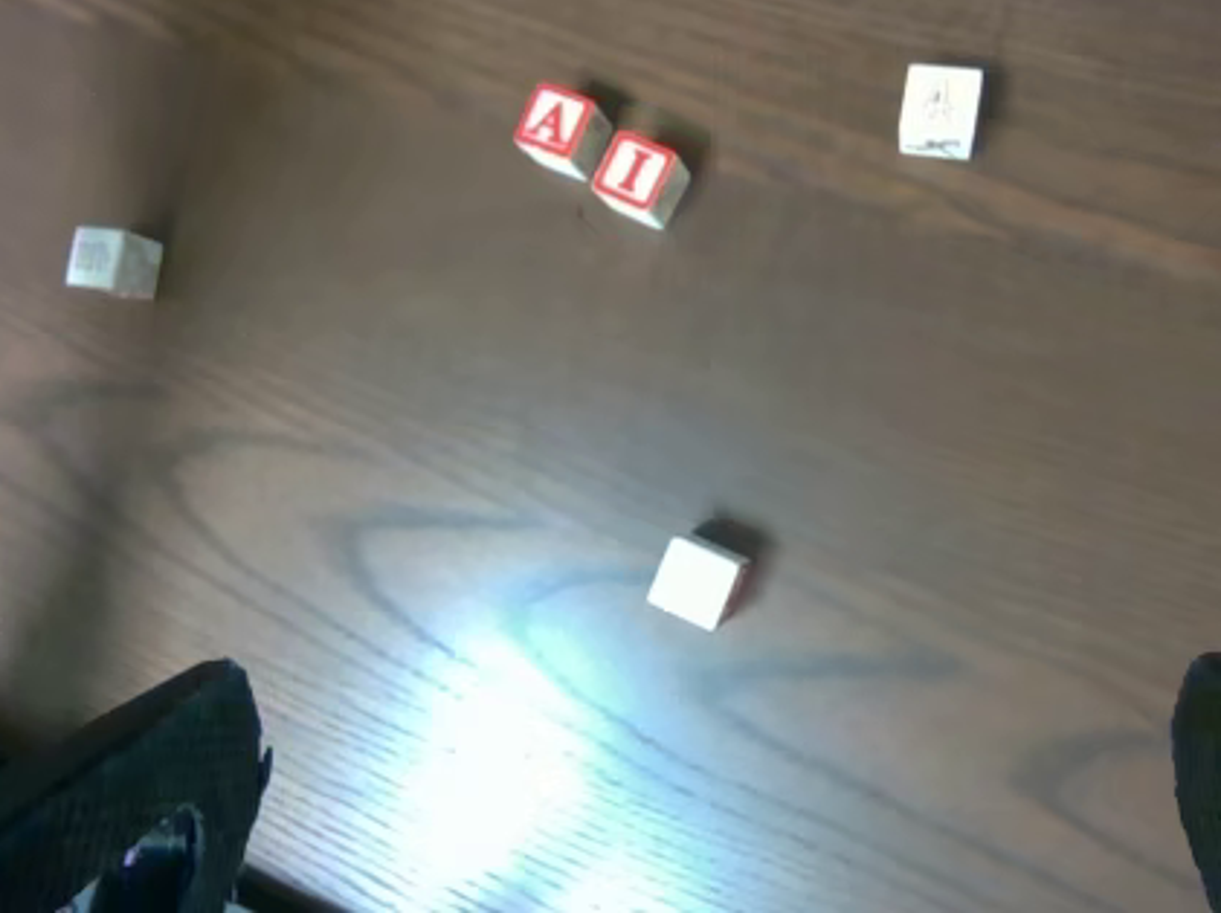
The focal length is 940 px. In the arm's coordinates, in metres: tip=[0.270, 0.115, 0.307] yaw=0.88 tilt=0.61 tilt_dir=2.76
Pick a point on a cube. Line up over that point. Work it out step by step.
Cube: at (642, 178)
Where the gripper would land: (862, 579)
Error right in the picture ≈ -0.090 m
Error up in the picture ≈ 0.173 m
Picture right, in the arm's axes = (cos(yaw), sin(yaw)) = (cos(0.88), sin(0.88)) = (0.637, 0.771)
Picture up, in the arm's axes = (-sin(yaw), cos(yaw)) = (-0.771, 0.637)
Move = error right × picture right + error up × picture up = -0.090 × (0.637, 0.771) + 0.173 × (-0.771, 0.637) = (-0.191, 0.041) m
Goal = tip + move = (0.270, 0.115) + (-0.191, 0.041) = (0.079, 0.156) m
Distance to move = √((-0.191)² + 0.041²) = 0.195 m
Lined up before moving (within 0.02 m)? 0.195 ≥ 0.02, so no
